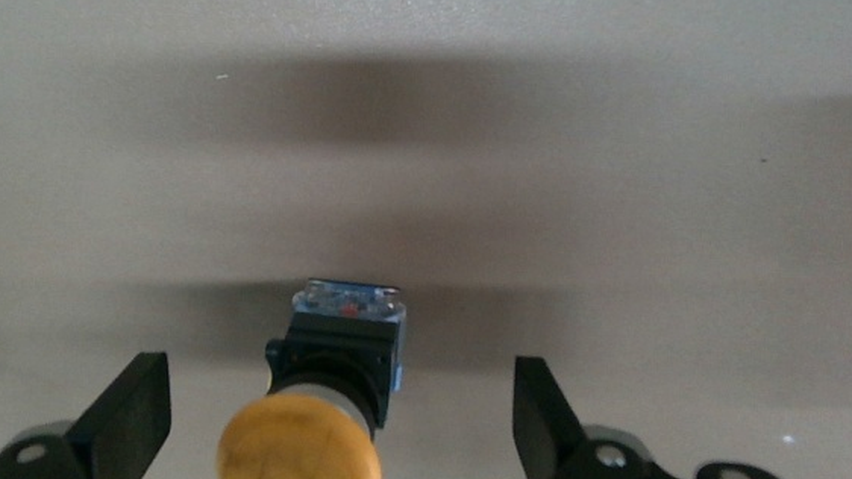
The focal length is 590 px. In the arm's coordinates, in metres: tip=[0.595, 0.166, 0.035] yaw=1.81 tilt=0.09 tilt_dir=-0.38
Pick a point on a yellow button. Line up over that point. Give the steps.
Yellow button: at (305, 446)
Going straight down, the gripper lands at: (347, 372)
Gap right in the picture ≈ -0.004 m
Gap up in the picture ≈ 0.004 m
Picture right, in the arm's axes = (cos(yaw), sin(yaw)) = (cos(1.81), sin(1.81)) = (-0.237, 0.972)
Picture up, in the arm's axes = (-sin(yaw), cos(yaw)) = (-0.972, -0.237)
Move = gap right × picture right + gap up × picture up = -0.004 × (-0.237, 0.972) + 0.004 × (-0.972, -0.237) = (-0.003, -0.005) m
Goal = tip + move = (0.595, 0.166) + (-0.003, -0.005) = (0.592, 0.161) m
Length of the move = √((-0.003)² + (-0.005)²) = 0.006 m
Lined up already (within 0.02 m)? 0.006 < 0.02, so yes
